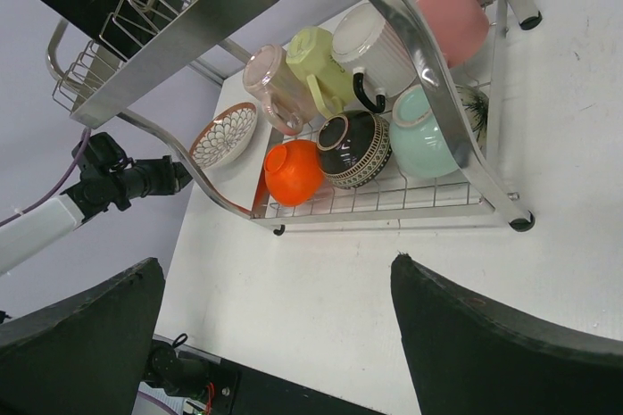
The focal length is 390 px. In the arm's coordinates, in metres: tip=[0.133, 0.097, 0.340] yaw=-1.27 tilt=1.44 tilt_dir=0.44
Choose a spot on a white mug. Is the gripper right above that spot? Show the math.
White mug: pixel (369, 51)
Going straight down, the gripper lands at: (531, 357)
Error right in the picture: about -0.046 m
Error up in the picture: about 0.342 m
Picture right, in the arm's axes = (cos(yaw), sin(yaw)) = (cos(-1.27), sin(-1.27)) = (0.296, -0.955)
Picture up, in the arm's axes = (-sin(yaw), cos(yaw)) = (0.955, 0.296)
Move = error right * picture right + error up * picture up = -0.046 * (0.296, -0.955) + 0.342 * (0.955, 0.296) = (0.313, 0.145) m
New position = tip + move = (0.133, 0.097) + (0.313, 0.145) = (0.446, 0.242) m
Distance to move = sqrt(0.313^2 + 0.145^2) = 0.345 m
Lined up (within 0.02 m)? 0.345 >= 0.02, so no
